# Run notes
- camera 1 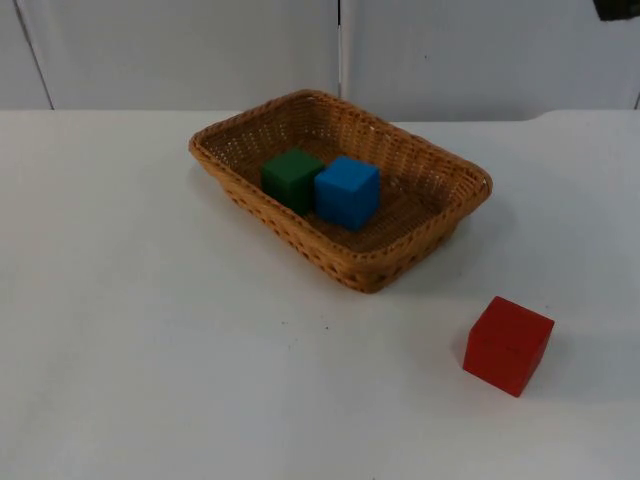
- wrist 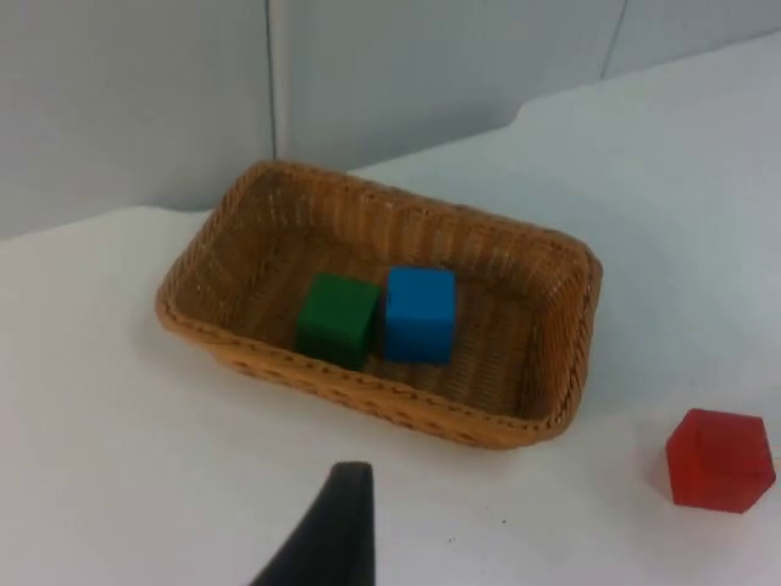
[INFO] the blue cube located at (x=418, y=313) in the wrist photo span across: 5 centimetres
